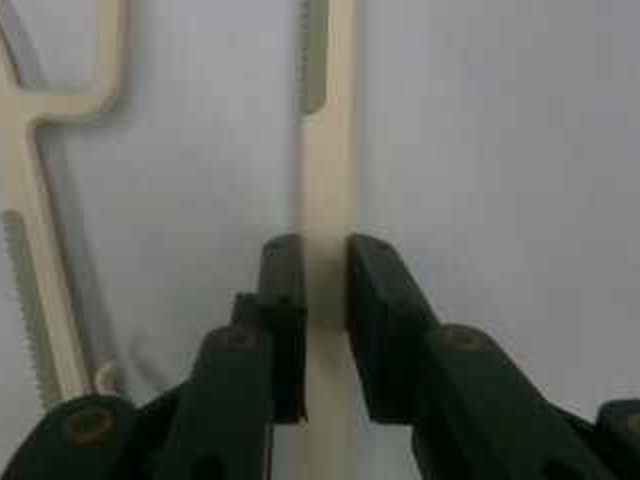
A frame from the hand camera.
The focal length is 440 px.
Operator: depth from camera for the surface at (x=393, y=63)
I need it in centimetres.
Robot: 11.5
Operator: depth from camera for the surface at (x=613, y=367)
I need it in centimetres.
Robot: 12.9
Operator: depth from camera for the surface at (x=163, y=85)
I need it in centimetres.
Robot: 11.1
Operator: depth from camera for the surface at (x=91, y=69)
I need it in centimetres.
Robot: 10.9
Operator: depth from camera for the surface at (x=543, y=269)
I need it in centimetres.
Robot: 12.5
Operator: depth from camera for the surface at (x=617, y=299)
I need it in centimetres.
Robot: 12.7
